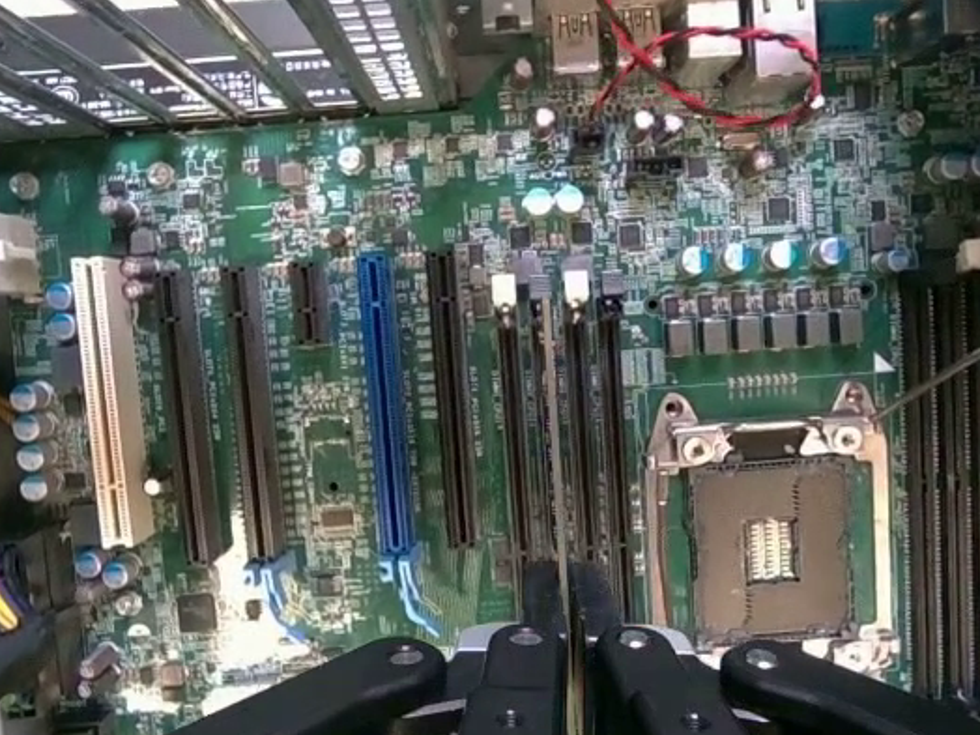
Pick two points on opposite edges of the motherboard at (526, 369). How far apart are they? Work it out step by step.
Physical span ~ 27.0 cm
Opposite edges: (53, 406), (911, 340)
Span in the image = sqrt((911 - 53)**2 + (406 - 340)**2) = 861 px
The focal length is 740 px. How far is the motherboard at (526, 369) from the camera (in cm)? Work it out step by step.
Depth = focal length * physical span / span in the image = 740 * 27.0 / 861 = 23.2 cm
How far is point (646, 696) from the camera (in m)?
0.09
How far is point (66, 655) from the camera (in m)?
0.22
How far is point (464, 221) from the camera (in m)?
0.23
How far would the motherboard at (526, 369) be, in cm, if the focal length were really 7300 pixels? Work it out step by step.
Depth = focal length * physical span / span in the image = 7300 * 27.0 / 861 = 228.9 cm
